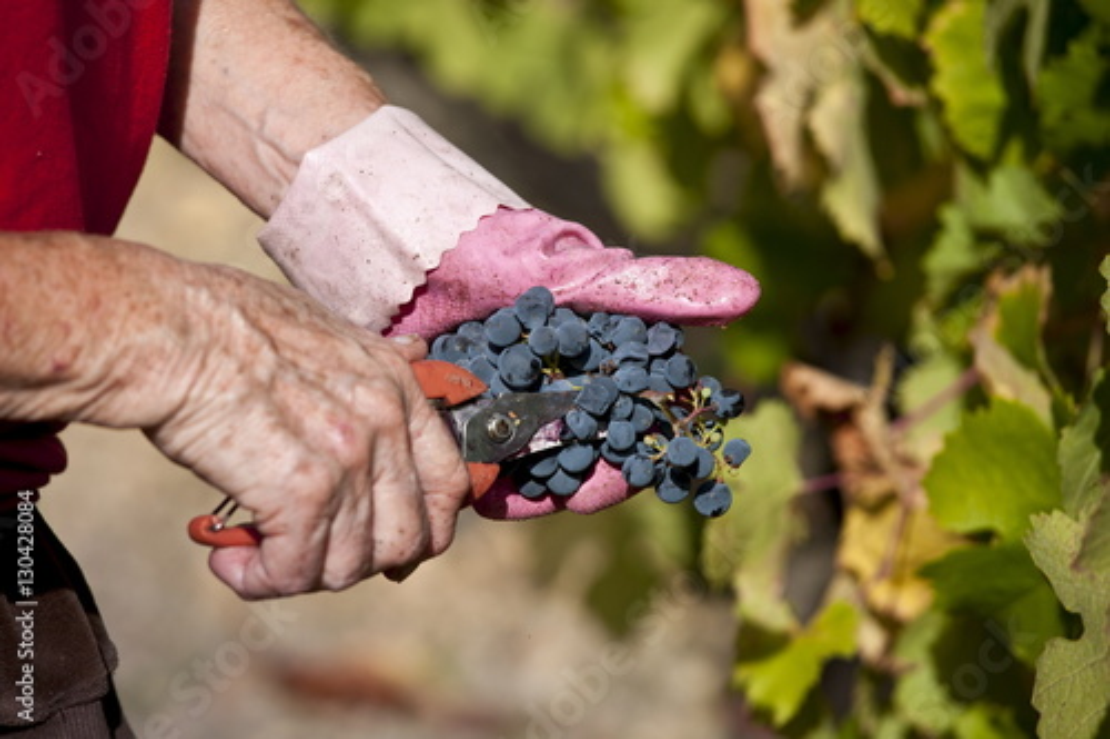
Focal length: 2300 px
How long is it, the green vine leaf at pixel 760,520 in centimeters? Round it. Just the number. 15
In the real world, how long is the pruning shears in centimeters? Round it. Just the number. 20
Can I get the width of the bunch of dark grapes in centimeters? Round it. Just the number. 9
I'm curious how long the bunch of dark grapes is. (in centimeters) Round it. Just the number. 15
How wide is the pruning shears from the gripper's point of view in centimeters? Round it. Just the number. 7
How much is the width of the white glove cuff in centimeters? Round it. Just the number. 11
Calculate the distance from the white glove cuff at pixel 378,214 to the pruning shears at pixel 465,422. (in centimeters) Round it. Just the number. 14
